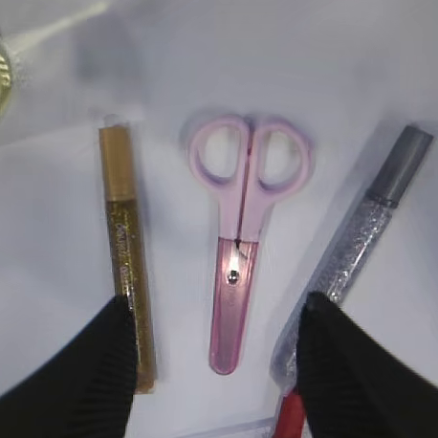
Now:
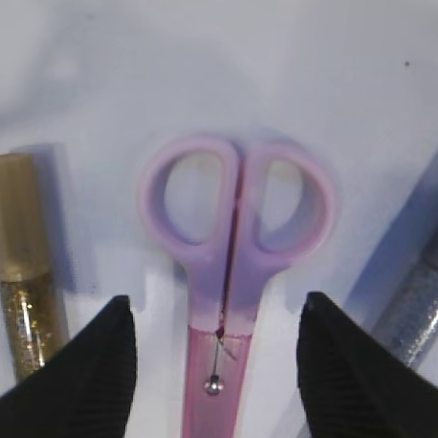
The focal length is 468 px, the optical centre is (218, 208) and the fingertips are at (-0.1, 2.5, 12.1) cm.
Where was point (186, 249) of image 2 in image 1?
[217, 187]
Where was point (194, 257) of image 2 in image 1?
[222, 193]
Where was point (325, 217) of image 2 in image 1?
[304, 169]
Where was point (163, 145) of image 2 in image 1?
[203, 121]
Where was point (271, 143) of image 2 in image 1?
[270, 121]
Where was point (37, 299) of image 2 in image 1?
[127, 213]
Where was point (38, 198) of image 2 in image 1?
[130, 153]
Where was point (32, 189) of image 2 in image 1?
[126, 148]
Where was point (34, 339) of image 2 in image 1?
[125, 237]
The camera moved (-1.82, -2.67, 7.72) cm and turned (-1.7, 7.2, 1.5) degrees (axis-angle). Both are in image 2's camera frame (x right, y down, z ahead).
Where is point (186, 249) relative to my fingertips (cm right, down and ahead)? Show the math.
In image 1: (217, 187)
Lens distortion: small
Corrected for the turn = (217, 187) rotated by (1.7, -7.2, -1.5) degrees = (157, 174)
Disparity in y = 174 - 249 = -75 px
Pixels from centre = 174 - 208 = -34 px
Depth = (focal length × move down - pixels from centre × move ahead) / disparity = (468 × (-2.67) - (-34) × 7.72) / (-75) = (-1249.56 - (-262.48)) / (-75) = -987.08 / (-75) = 13.2 cm
Right of the camera = (x - centre x) × depth / focal length = (186 - 218) × 13.2 / 468 = -0.9 cm
Down from the camera = (y - centre y) × depth / focal length = (249 - 208) × 13.2 / 468 = 1.2 cm
From the fingertips = (right, down, depth) - fingertips = (-0.9, 1.2, 13.2) - (-0.1, 2.5, 12.1) = (-0.8, -1.3, 1.1) cm
Between the fingers? no
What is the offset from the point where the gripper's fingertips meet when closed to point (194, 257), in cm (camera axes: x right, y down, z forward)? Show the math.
In image 1: (222, 193)
Lens distortion: small
Corrected for the turn = (222, 193) rotated by (1.7, -7.2, -1.5) degrees = (162, 180)
Disparity in y = 180 - 257 = -77 px
Pixels from centre = 180 - 208 = -28 px
Depth = (focal length × move down - pixels from centre × move ahead) / disparity = (468 × (-2.67) - (-28) × 7.72) / (-77) = (-1249.56 - (-216.16)) / (-77) = -1033.4 / (-77) = 13.4 cm
Right of the camera = (x - centre x) × depth / focal length = (194 - 218) × 13.4 / 468 = -0.7 cm
Down from the camera = (y - centre y) × depth / focal length = (257 - 208) × 13.4 / 468 = 1.4 cm
From the fingertips = (right, down, depth) - fingertips = (-0.7, 1.4, 13.4) - (-0.1, 2.5, 12.1) = (-0.6, -1.1, 1.3) cm
Between the fingers? no
